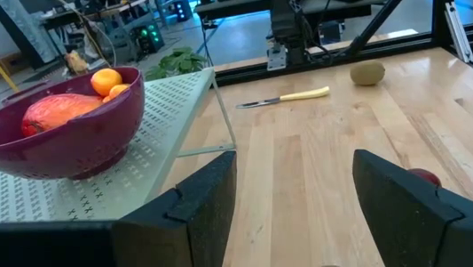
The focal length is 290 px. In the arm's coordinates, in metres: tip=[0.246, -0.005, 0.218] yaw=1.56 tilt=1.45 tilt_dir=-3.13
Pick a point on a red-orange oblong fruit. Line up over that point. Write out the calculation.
Red-orange oblong fruit: pixel (59, 113)
Going straight down, the gripper lands: below the picture
Error right in the picture ≈ -0.209 m
Error up in the picture ≈ 0.140 m
Picture right, in the arm's axes = (cos(yaw), sin(yaw)) = (cos(1.56), sin(1.56)) = (0.011, 1.000)
Picture up, in the arm's axes = (-sin(yaw), cos(yaw)) = (-1.000, 0.011)
Move = error right × picture right + error up × picture up = -0.209 × (0.011, 1.000) + 0.140 × (-1.000, 0.011) = (-0.142, -0.207) m
Goal = tip + move = (0.246, -0.005) + (-0.142, -0.207) = (0.104, -0.212) m
Distance to move = √((-0.142)² + (-0.207)²) = 0.251 m
Lined up before the move (within 0.02 m)? 0.251 ≥ 0.02, so no
